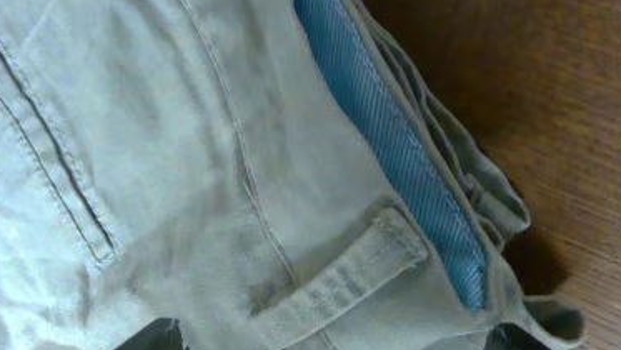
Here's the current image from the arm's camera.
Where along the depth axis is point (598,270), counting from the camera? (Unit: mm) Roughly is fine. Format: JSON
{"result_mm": 120}
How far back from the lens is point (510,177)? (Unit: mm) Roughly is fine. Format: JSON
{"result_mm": 125}
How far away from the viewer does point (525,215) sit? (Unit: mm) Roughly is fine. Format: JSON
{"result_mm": 123}
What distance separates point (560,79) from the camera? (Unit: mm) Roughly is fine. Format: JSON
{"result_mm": 112}
